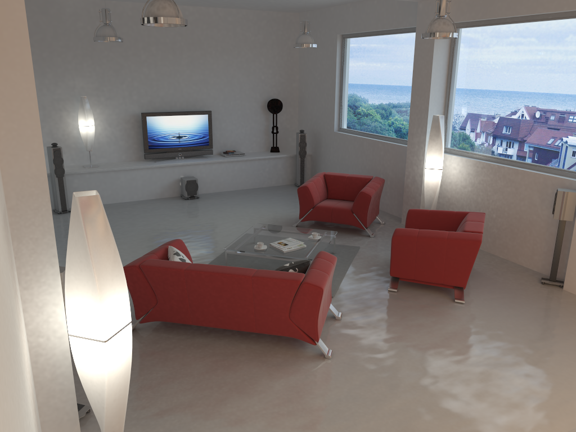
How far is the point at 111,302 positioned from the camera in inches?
98.5

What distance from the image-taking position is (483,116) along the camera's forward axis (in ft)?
22.1

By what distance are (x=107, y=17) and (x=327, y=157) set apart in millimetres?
5016

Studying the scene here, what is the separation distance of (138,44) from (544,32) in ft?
22.0

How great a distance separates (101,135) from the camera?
30.4ft

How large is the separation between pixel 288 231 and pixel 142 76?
476 centimetres

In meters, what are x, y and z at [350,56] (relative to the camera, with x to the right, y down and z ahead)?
(1.16, -2.95, 9.24)

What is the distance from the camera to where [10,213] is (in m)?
2.50

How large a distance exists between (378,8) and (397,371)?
20.5 feet

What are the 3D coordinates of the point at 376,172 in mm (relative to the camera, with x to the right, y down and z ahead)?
(1550, -758, 8785)

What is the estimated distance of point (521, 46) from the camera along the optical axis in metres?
6.10

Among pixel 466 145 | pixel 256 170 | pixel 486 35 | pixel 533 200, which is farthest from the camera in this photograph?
pixel 256 170

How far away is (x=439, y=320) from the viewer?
16.1 feet

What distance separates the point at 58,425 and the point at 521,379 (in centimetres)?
338

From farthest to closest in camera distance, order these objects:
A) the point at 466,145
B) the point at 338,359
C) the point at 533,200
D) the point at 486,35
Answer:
the point at 466,145, the point at 486,35, the point at 533,200, the point at 338,359

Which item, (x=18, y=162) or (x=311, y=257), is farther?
(x=311, y=257)

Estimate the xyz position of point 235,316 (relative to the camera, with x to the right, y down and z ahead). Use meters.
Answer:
(-0.45, 0.87, 4.31)

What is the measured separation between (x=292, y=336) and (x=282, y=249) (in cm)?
175

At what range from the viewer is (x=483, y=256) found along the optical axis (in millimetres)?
6637

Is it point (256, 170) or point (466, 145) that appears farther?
point (256, 170)

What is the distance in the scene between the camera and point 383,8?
807cm

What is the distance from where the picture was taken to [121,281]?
2.57 meters

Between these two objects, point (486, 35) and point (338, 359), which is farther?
point (486, 35)
